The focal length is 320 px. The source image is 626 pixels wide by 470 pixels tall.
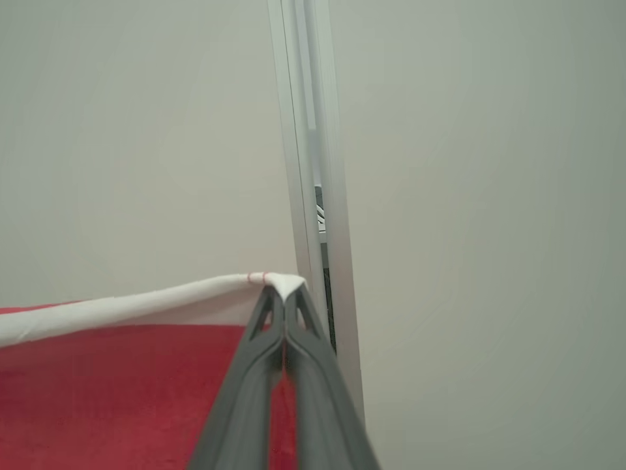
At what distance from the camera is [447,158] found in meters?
0.431

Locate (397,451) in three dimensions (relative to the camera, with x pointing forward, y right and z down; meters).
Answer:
(0.448, 0.122, 0.312)

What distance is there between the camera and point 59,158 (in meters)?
0.416

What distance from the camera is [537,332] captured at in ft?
1.343

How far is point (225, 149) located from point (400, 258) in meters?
0.272

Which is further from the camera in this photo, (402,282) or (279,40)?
(402,282)

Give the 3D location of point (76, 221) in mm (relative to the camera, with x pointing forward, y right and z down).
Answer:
(419, -334, -20)

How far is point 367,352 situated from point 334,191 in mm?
233

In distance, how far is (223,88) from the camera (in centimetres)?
40.0

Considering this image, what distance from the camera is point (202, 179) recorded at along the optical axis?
0.406m

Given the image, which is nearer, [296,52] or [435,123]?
[296,52]

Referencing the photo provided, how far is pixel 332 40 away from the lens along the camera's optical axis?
0.390 m

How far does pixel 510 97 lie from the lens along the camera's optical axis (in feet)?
1.355

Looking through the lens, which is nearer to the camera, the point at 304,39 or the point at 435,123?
the point at 304,39

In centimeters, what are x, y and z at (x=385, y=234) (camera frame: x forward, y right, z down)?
(45.2, 9.7, -0.1)

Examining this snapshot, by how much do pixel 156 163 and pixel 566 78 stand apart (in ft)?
1.654

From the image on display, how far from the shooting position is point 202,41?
39.6 centimetres

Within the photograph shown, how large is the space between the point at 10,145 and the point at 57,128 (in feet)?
0.277

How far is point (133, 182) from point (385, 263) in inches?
14.14

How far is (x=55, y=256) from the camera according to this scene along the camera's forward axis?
42.0 cm

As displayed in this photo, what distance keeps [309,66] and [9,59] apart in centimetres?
42.4
